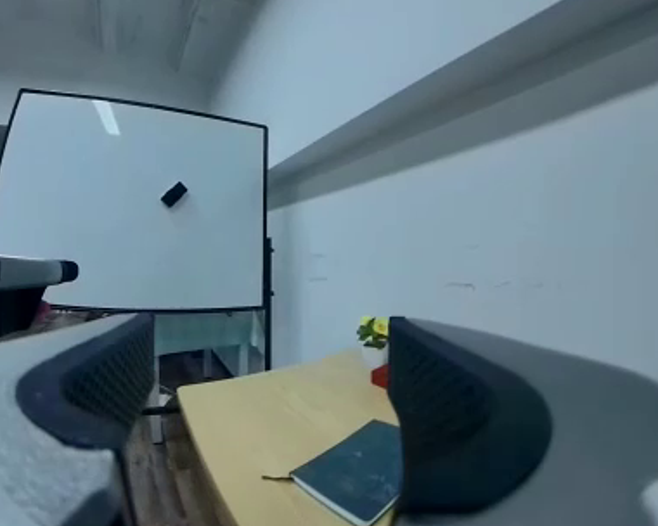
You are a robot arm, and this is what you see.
**Question:** depth of pixel x=208, y=70 relative to pixel x=267, y=28, how much more
[1] 39.2 inches
[2] 21.9 inches
[3] 12.3 inches
**Answer:** 1

**Question:** Depth to the whiteboard at x=129, y=208, please.
[1] 17.3 inches
[2] 31.8 inches
**Answer:** 2

**Question:** Along the viewing direction, how far away is pixel x=142, y=89?
[1] 46.4 inches
[2] 119.5 inches
[3] 28.9 inches
[4] 74.4 inches
**Answer:** 4

**Question:** How far away does pixel x=251, y=256 sit from the point where this was shot?
[1] 44.9 inches
[2] 97.1 inches
**Answer:** 1

**Question:** how about pixel x=367, y=229, is it farther than 60 inches from the camera
[1] No
[2] Yes
**Answer:** 1

**Question:** Tell me the distance between the camera and pixel x=307, y=106.
[1] 35.3 inches
[2] 57.9 inches
**Answer:** 1

**Question:** What is the distance between pixel x=251, y=256 and the whiteboard at x=129, y=208, measured point to point?
[1] 22.2 inches
[2] 11.8 inches
**Answer:** 1

**Question:** How far into the scene is pixel x=78, y=165, counting from the camera?
[1] 26.2 inches
[2] 84.6 inches
[3] 151.8 inches
[4] 47.1 inches
**Answer:** 1

